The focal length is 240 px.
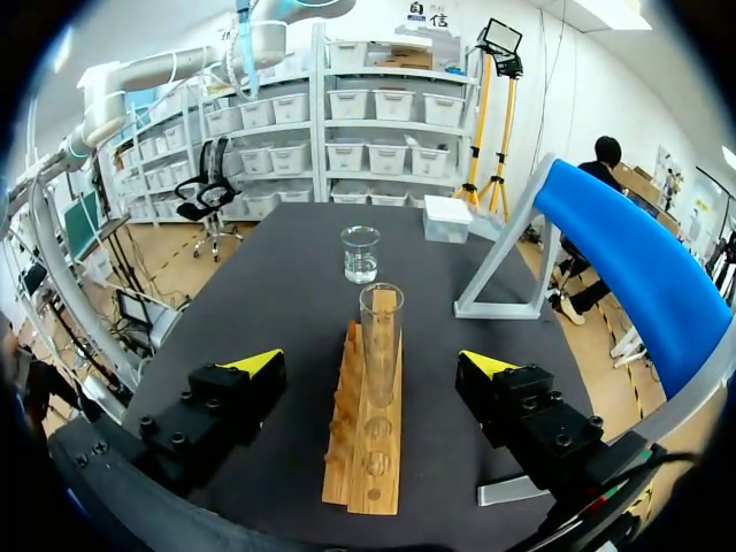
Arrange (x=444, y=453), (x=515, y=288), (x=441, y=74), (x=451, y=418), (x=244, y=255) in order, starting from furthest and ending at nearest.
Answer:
1. (x=441, y=74)
2. (x=244, y=255)
3. (x=515, y=288)
4. (x=451, y=418)
5. (x=444, y=453)

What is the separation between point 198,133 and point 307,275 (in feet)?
8.42

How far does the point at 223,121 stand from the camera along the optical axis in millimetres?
1492

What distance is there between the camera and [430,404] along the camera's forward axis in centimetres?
25.4

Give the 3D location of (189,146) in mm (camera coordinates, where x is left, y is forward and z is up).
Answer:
(1795, 1638, 1188)

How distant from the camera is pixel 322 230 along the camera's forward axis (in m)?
0.58

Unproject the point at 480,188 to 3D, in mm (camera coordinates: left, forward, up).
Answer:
(-1056, 2139, 790)

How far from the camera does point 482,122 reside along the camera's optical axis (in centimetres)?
130.9

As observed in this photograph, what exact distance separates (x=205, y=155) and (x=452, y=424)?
2370mm

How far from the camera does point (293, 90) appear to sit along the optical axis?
1.70 metres

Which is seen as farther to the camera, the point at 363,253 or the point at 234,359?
the point at 363,253

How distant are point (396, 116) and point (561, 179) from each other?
64.51 inches

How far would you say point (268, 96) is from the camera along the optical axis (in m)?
1.73

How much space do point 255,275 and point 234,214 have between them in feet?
6.92

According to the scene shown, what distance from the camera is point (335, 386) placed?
10.75 inches

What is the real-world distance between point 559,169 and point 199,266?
222.7 cm

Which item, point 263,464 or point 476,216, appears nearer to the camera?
point 263,464

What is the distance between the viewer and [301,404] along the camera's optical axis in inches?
9.84

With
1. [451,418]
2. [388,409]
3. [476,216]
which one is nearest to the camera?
[388,409]

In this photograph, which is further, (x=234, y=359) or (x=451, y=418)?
(x=234, y=359)

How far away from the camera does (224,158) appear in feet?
5.56

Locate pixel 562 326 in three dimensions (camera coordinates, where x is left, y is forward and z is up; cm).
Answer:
(-131.4, 126.4, -40.0)

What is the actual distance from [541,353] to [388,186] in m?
1.98
